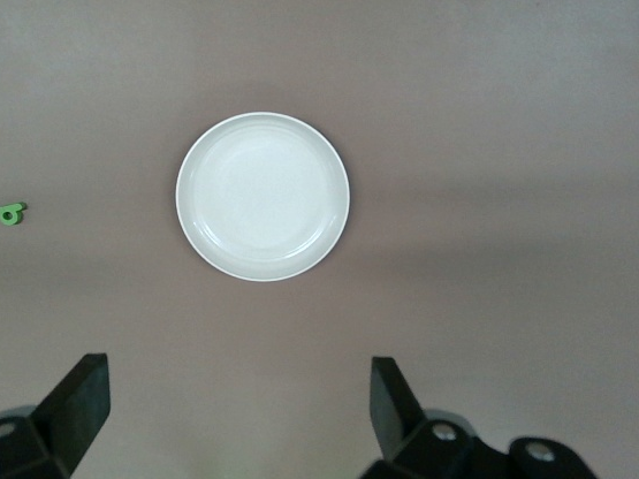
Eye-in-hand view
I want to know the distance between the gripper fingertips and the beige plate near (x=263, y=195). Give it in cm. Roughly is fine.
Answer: 37 cm in a straight line.
